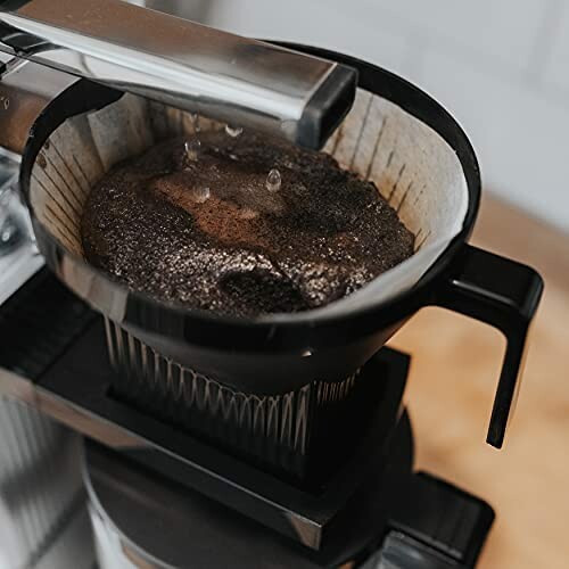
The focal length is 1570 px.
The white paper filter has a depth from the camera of 48 centimeters.
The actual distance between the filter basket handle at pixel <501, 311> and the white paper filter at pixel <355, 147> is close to 8 centimeters.
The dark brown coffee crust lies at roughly 46 centimeters from the camera.
